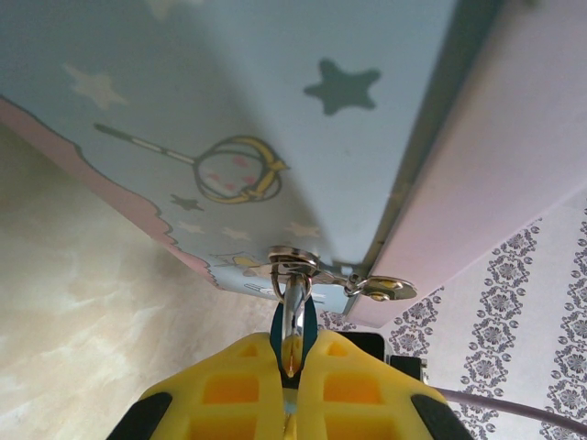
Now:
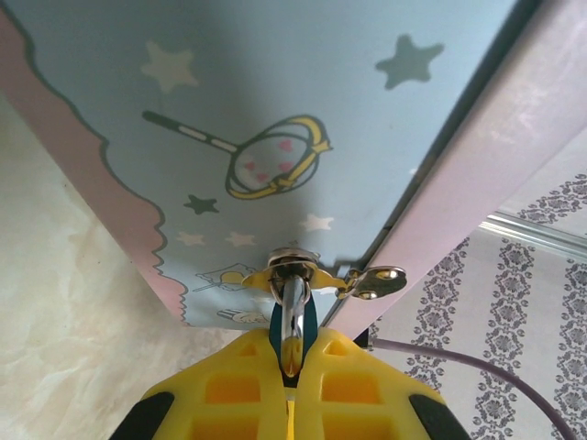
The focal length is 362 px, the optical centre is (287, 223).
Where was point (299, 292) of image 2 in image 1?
moved
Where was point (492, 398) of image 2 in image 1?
[575, 352]
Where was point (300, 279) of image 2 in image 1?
moved
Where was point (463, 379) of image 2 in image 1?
[541, 332]
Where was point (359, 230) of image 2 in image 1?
moved
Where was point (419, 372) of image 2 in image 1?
[491, 325]
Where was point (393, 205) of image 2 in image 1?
moved
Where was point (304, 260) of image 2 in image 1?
moved
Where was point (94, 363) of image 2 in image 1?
[177, 303]
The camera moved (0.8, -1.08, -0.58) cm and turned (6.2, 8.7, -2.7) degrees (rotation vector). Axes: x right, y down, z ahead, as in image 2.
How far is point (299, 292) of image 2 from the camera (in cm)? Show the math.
Same point in image 1: it moved, so can't triangulate
Estimated depth ≈ 8.1 cm
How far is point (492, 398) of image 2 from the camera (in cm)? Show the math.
Same point in image 1: (575, 352)
Lens distortion: small
Without the rotation = (575, 352) rotated by (-6.2, -8.7, 2.7) degrees = (498, 394)
Parallax in x = 498 - 492 = 6 px, too small to triangulate
Estimated depth ≈ 65.4 cm
